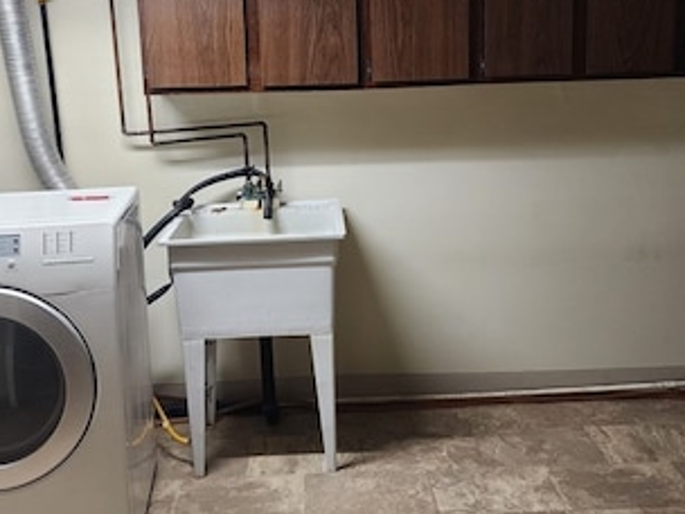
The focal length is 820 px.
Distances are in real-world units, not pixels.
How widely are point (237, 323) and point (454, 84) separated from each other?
1117 mm

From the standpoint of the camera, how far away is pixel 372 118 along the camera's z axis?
3.02m

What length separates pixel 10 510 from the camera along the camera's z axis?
2177mm

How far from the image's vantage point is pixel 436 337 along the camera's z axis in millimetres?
3256

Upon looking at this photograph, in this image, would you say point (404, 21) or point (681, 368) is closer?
point (404, 21)

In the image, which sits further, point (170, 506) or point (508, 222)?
point (508, 222)

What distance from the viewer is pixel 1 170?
9.75 feet

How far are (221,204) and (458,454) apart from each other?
4.03ft

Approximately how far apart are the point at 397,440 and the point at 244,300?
815 millimetres

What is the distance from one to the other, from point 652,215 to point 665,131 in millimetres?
322

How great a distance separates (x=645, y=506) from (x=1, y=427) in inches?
74.5

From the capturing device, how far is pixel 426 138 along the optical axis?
10.0ft

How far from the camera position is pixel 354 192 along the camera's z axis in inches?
122

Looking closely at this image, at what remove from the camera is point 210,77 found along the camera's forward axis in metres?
2.73

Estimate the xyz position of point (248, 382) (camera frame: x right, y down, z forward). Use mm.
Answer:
(-372, 487, 3242)

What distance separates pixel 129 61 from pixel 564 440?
2079 millimetres

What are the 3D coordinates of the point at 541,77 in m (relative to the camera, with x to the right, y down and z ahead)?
(0.68, -0.62, 2.81)

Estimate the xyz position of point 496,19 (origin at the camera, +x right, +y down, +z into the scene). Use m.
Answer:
(0.52, -0.81, 2.73)

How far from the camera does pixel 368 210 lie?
311 cm

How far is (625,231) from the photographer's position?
10.5 ft
